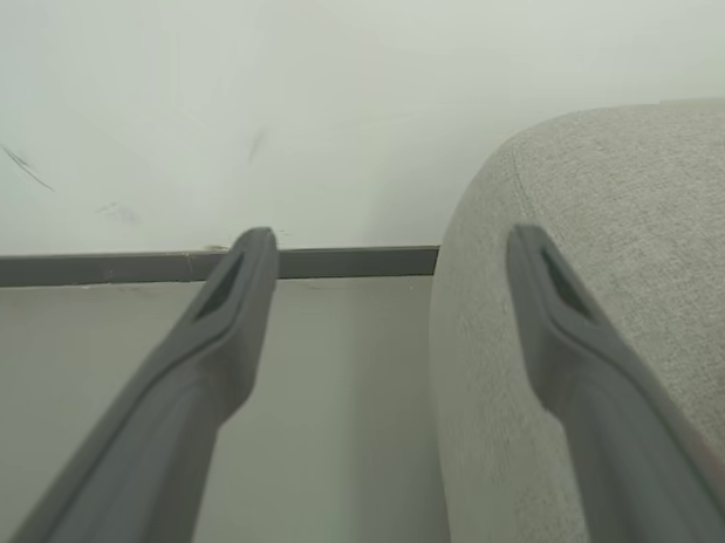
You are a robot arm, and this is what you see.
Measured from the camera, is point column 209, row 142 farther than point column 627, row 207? Yep
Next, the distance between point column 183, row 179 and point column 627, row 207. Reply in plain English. distance from point column 183, row 179 to point column 627, row 207 is roughly 52.6 cm
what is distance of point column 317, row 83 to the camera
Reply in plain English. The distance from the camera to point column 317, row 83 comes out to 60.2 cm.
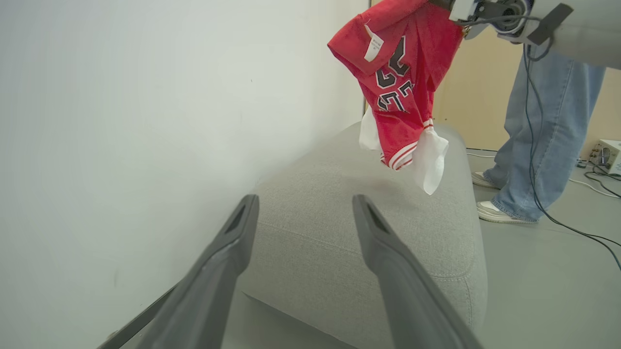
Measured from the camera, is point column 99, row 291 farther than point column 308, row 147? Nope
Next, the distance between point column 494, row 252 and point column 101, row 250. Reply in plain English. distance from point column 494, row 252 to point column 101, row 250 is roughly 122.2 cm
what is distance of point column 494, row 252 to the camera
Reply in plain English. The distance from the camera to point column 494, row 252 comes out to 84.3 cm.
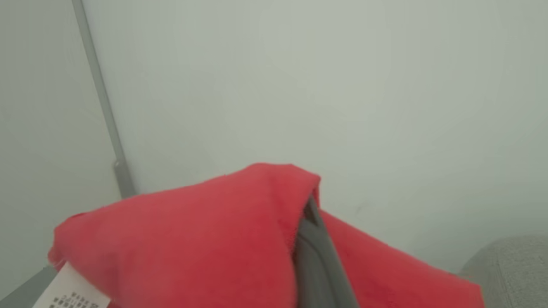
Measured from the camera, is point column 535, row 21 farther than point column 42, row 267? Nope
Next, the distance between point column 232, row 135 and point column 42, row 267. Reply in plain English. distance from point column 232, row 135 to point column 42, row 267 is roughly 60.6 cm
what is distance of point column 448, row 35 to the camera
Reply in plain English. The distance from the camera to point column 448, row 35 comes out to 58.1 cm.
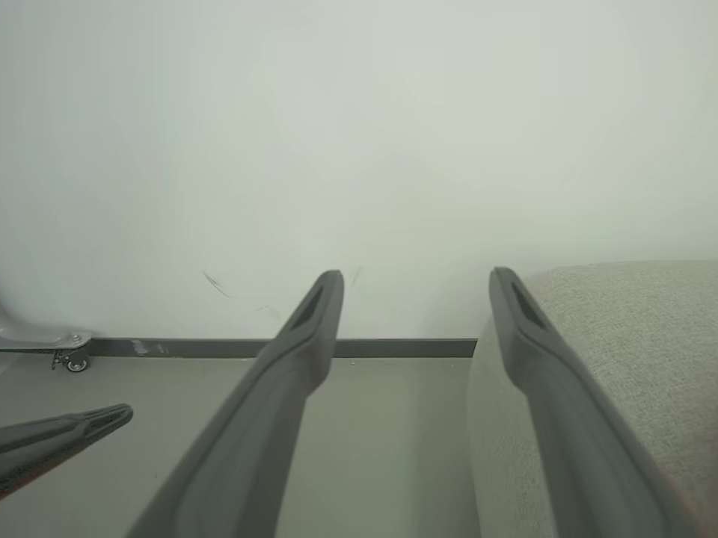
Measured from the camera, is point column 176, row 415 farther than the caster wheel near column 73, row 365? Nope
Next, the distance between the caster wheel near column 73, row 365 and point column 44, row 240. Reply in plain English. distance from the caster wheel near column 73, row 365 to point column 44, row 240 is roughly 25.3 cm
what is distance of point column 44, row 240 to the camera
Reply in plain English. The distance from the camera to point column 44, row 240 comes out to 72.8 cm.
